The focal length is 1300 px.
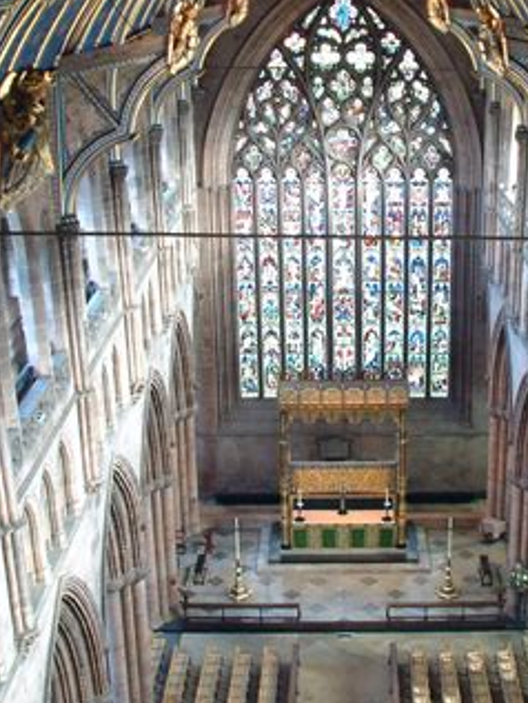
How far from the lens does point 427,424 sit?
132ft

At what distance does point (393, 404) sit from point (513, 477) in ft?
14.7

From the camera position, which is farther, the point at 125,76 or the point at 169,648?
the point at 169,648

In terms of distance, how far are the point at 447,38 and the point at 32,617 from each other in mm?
23083

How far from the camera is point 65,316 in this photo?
76.0 feet

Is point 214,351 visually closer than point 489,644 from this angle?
No

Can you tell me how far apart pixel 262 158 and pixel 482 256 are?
284 inches

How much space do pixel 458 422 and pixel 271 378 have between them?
236 inches

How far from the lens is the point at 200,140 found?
38.4m

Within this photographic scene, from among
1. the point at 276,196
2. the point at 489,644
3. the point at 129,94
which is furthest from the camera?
the point at 276,196

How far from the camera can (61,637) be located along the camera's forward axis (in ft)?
79.2

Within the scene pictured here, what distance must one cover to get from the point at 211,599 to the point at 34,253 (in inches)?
653

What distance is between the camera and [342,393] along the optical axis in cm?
3741

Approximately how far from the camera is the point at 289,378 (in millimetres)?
39268

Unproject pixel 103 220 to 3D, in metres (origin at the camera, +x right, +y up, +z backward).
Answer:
(-3.33, 2.72, -27.38)

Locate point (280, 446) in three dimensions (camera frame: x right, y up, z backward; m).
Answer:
(0.48, -2.72, -37.17)

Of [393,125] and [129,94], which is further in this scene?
[393,125]

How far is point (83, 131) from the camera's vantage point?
24915 millimetres

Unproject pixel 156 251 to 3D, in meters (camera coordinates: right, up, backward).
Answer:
(-2.63, 2.46, -32.29)

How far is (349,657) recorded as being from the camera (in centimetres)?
3359

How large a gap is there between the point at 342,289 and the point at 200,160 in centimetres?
587

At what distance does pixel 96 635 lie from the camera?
25.1m

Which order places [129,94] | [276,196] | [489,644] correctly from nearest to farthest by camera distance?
[129,94] < [489,644] < [276,196]
